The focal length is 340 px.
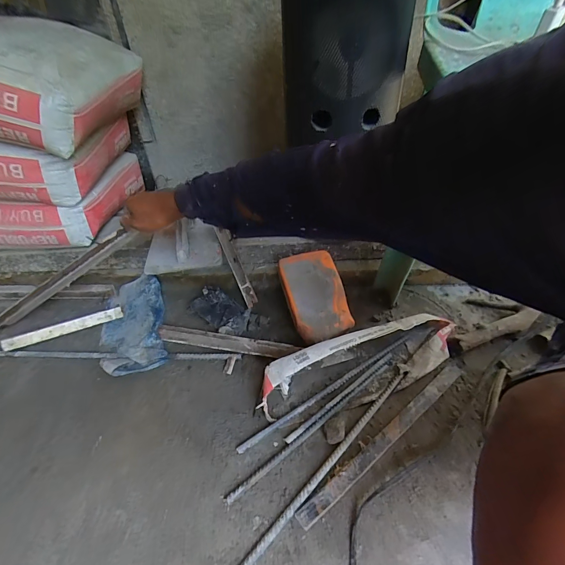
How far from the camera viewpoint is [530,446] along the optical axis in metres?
0.234

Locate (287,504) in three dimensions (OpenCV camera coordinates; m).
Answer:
(0.006, 0.310, 0.472)

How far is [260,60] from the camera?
744 mm

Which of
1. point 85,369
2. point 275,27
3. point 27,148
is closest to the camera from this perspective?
point 27,148

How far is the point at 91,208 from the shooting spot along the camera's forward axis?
688 millimetres

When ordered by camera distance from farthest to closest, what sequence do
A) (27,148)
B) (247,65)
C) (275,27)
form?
(275,27), (247,65), (27,148)

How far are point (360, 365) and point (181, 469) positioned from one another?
33.9cm

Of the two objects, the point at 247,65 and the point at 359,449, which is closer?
the point at 359,449

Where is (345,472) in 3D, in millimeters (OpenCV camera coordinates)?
(91, 277, 494)

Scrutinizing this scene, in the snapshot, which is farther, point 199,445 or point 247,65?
point 247,65

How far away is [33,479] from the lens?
19.50 inches

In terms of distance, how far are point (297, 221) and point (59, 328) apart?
0.534 metres

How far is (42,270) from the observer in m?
0.741

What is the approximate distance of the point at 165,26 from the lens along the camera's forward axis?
2.155ft

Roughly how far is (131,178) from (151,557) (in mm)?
782

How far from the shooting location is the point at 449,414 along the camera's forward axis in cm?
56.6

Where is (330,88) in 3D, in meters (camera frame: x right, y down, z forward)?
(0.076, -0.310, 0.539)

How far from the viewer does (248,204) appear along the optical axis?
1.453 ft

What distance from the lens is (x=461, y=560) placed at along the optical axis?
0.428 metres

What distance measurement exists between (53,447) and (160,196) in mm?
427

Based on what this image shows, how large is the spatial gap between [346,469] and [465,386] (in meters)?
0.266

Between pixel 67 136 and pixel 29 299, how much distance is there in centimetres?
31.8

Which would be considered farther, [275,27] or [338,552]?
[275,27]
